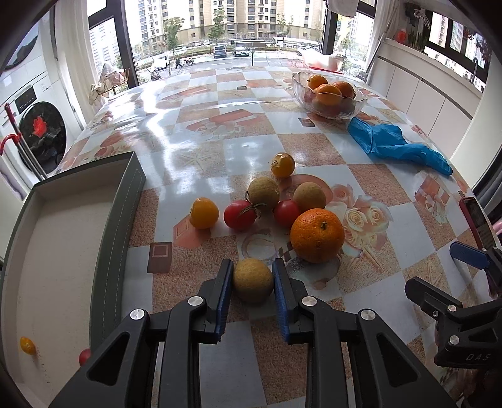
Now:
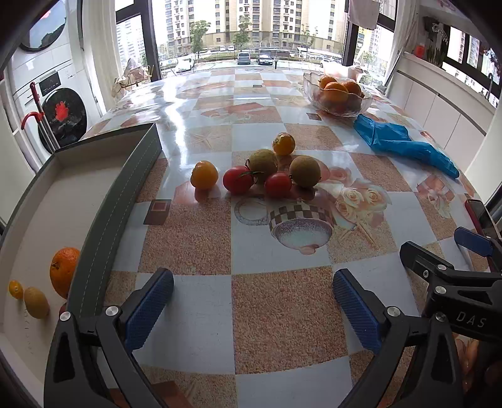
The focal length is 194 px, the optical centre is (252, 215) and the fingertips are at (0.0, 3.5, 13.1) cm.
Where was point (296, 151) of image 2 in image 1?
[296, 171]
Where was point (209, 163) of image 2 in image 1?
[207, 200]
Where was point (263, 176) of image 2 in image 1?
[266, 208]
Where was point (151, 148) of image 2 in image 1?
[135, 181]
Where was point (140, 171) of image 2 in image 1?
[129, 210]
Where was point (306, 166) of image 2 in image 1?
[312, 196]
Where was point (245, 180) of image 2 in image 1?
[248, 216]
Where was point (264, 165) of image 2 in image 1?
[265, 196]
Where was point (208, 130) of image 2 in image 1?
[197, 149]
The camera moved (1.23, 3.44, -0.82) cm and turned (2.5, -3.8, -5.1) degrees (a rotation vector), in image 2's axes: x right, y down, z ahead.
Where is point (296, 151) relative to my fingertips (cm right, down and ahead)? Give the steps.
Same point in image 1: (296, 171)
Lens distortion: small
Without the rotation = (296, 171) rotated by (-2.5, 3.8, 5.1) degrees = (313, 184)
Parallax in y = 184 - 151 = 33 px
Pixels from centre = 184 - 215 = -31 px
Depth = (focal length × move down - pixels from centre × move ahead) / parallax = (194 × 3.44 - (-31) × (-0.82)) / 33 = (667.36 - 25.42) / 33 = 641.94 / 33 = 19.5 cm
Right of the camera ≈ 4.7 cm
Down from the camera ≈ -6.7 cm
From the fingertips = (right, down, depth) - fingertips = (4.7, -6.7, 19.5) - (0.0, 3.5, 13.1) = (4.7, -10.2, 6.4) cm
Between the fingers? no
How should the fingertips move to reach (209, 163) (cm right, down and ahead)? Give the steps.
Same point in image 1: (207, 200)
Lens distortion: small
Without the rotation = (207, 200) rotated by (-2.5, 3.8, 5.1) degrees = (222, 205)
Parallax in y = 205 - 163 = 42 px
Pixels from centre = 205 - 215 = -10 px
Depth = (focal length × move down - pixels from centre × move ahead) / parallax = (194 × 3.44 - (-10) × (-0.82)) / 42 = (667.36 - 8.2) / 42 = 659.16 / 42 = 15.7 cm
Right of the camera ≈ -3.7 cm
Down from the camera ≈ -4.3 cm
From the fingertips = (right, down, depth) - fingertips = (-3.7, -4.3, 15.7) - (0.0, 3.5, 13.1) = (-3.7, -7.8, 2.6) cm
Between the fingers? no
